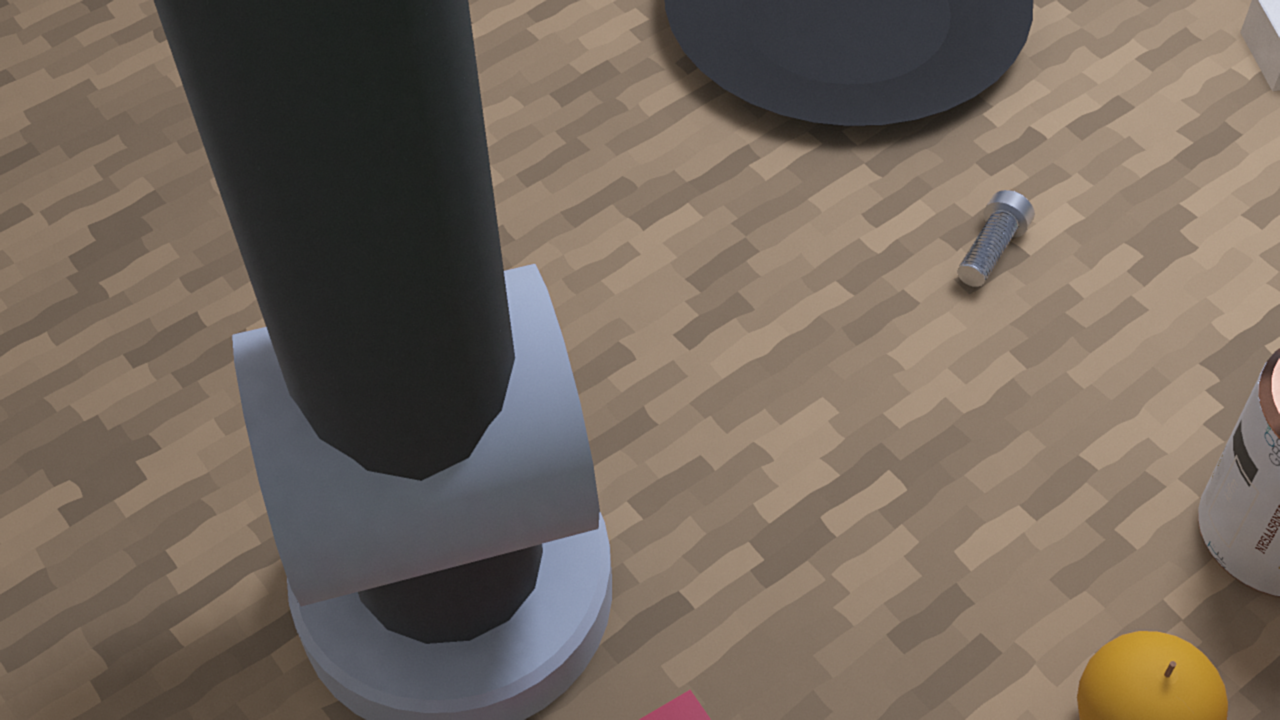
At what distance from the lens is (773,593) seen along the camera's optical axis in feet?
2.492

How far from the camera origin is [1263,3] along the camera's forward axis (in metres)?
0.938

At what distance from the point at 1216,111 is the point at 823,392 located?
30.1cm

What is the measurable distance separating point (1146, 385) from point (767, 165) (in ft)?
0.777

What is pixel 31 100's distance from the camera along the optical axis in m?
0.959

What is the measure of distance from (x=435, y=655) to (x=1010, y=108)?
0.463 m

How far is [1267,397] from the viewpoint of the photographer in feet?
2.253

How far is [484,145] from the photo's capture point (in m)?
0.507

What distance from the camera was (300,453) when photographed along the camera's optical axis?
59.3 cm

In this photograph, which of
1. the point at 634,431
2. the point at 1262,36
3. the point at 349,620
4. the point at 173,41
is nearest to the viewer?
the point at 173,41

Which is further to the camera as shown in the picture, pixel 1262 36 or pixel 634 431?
pixel 1262 36

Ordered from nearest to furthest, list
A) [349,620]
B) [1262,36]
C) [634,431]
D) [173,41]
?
[173,41]
[349,620]
[634,431]
[1262,36]

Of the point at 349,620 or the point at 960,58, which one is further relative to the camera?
the point at 960,58

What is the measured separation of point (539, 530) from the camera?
2.075 ft

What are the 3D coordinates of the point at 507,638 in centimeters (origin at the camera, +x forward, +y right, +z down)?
(71.0, -5.7, 12.0)

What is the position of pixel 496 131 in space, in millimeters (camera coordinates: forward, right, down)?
(936, -81, -129)

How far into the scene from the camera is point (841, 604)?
75.5 centimetres

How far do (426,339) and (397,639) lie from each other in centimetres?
22.0

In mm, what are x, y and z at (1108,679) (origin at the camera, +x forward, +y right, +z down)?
(679, 192, 131)

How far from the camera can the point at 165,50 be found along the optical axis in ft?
3.220

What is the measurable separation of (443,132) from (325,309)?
77mm

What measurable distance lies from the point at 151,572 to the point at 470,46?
0.399 metres

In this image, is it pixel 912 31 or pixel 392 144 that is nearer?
pixel 392 144
